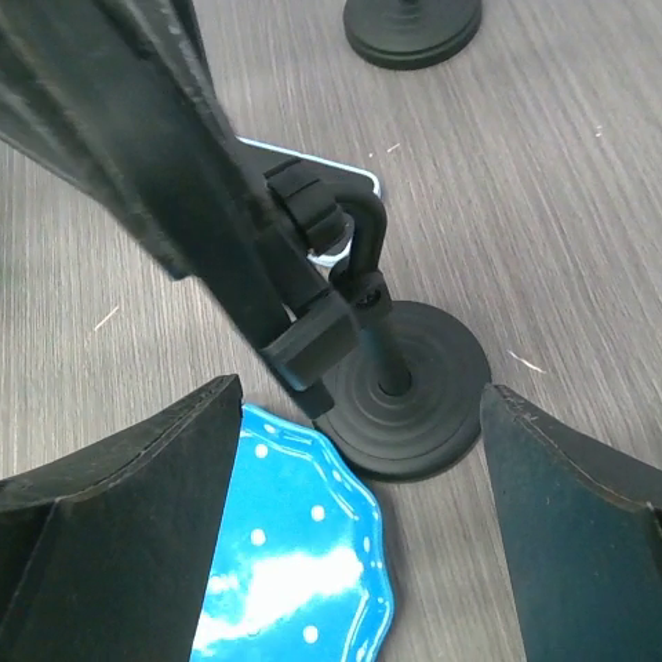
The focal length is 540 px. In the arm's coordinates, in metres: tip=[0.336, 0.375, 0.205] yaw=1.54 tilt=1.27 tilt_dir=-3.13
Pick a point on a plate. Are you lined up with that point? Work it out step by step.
Plate: at (298, 592)
Spot straight below the gripper: (402, 476)
Gap right in the image ≈ -0.058 m
Gap up in the image ≈ -0.061 m
Image right, in the arm's axes = (cos(yaw), sin(yaw)) = (cos(1.54), sin(1.54)) = (0.031, 1.000)
Image up, in the arm's axes = (-sin(yaw), cos(yaw)) = (-1.000, 0.031)
Move = gap right × image right + gap up × image up = -0.058 × (0.031, 1.000) + (-0.061) × (-1.000, 0.031) = (0.059, -0.060) m
Goal = tip + move = (0.336, 0.375) + (0.059, -0.060) = (0.395, 0.315) m
Distance to move = √(0.059² + (-0.060)²) = 0.084 m
Lined up (within 0.02 m)? 0.084 ≥ 0.02, so no
